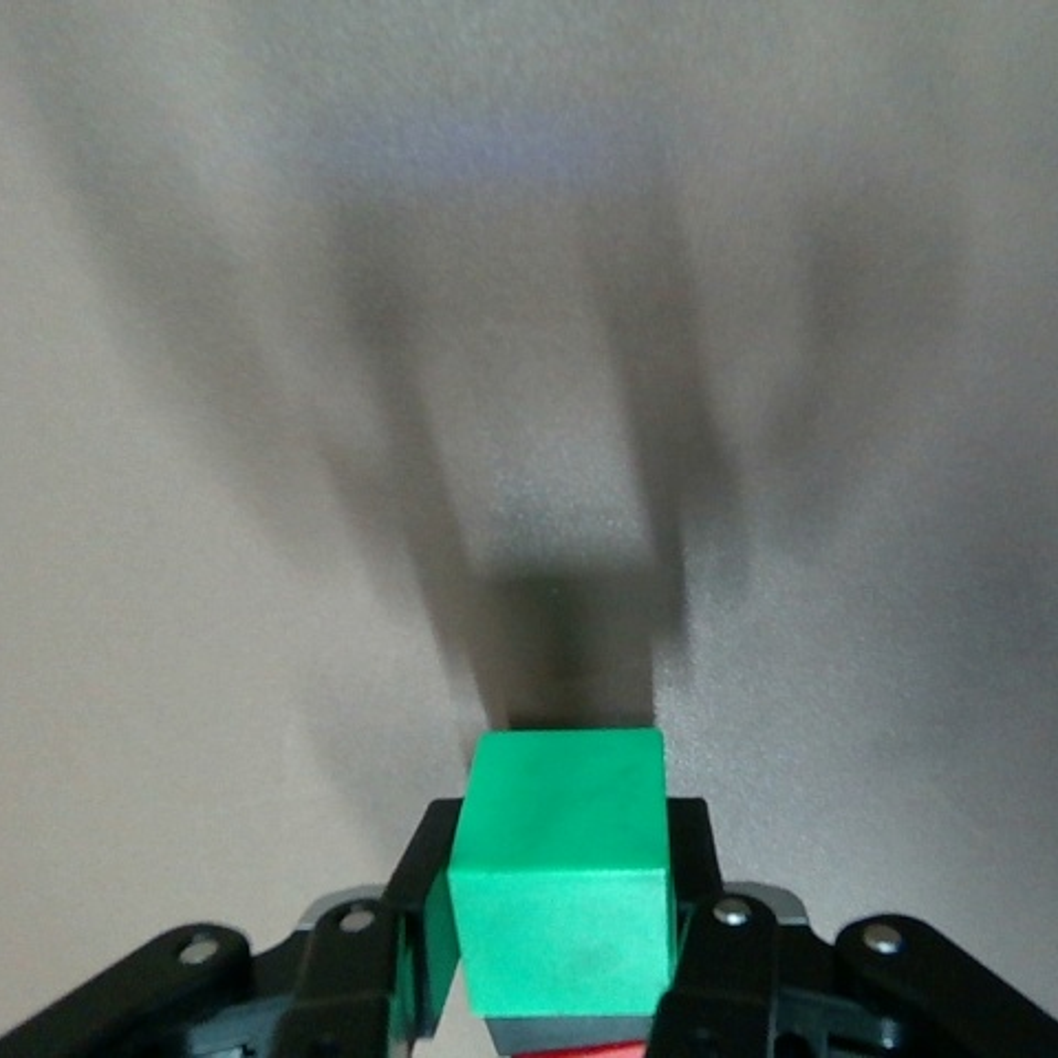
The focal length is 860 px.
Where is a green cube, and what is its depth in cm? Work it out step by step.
Location: (565, 893)
Endpoints: (451, 896), (671, 880)
Size in pixels = sqrt((671 - 451)^2 + (896 - 880)^2) = 221 px
Actual size ≈ 3.4 cm
Distance from the camera = focal length * actual size / size in pixels = 860 * 3.4 / 221 = 13.2 cm
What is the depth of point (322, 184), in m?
0.134
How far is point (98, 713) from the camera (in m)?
0.176
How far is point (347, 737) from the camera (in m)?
0.182
